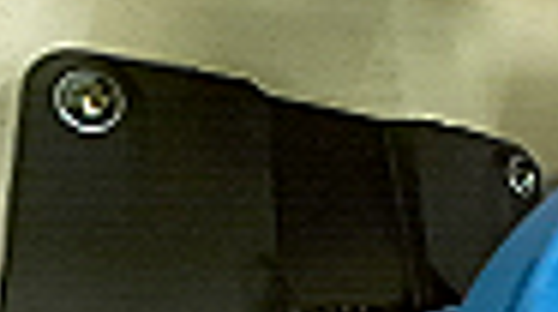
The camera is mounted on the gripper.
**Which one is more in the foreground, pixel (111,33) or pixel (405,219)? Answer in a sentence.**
Pixel (111,33) and pixel (405,219) differ in depth, and the closer of them is pixel (405,219).

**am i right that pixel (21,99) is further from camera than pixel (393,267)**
Nope

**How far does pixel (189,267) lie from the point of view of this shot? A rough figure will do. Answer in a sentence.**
From the viewpoint of this photo, pixel (189,267) is 47 centimeters away.

